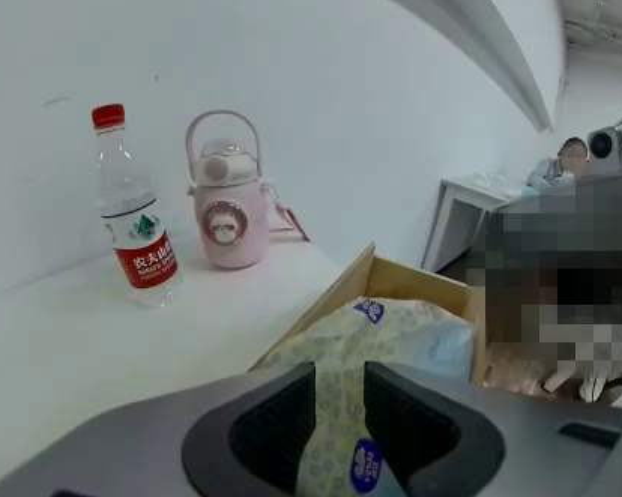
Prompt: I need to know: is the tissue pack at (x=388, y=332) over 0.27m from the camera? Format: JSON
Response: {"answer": false}

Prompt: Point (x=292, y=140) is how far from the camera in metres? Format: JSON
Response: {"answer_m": 0.481}

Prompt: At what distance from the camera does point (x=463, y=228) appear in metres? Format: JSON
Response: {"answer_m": 1.297}

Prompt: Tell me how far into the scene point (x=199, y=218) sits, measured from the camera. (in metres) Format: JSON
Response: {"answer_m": 0.277}

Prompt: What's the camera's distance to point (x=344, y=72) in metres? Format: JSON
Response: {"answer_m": 0.462}

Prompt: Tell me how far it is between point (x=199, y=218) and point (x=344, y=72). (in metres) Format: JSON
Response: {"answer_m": 0.474}

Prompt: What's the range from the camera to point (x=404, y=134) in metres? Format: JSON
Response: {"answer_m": 0.657}

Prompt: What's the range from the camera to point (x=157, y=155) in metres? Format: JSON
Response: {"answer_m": 0.353}

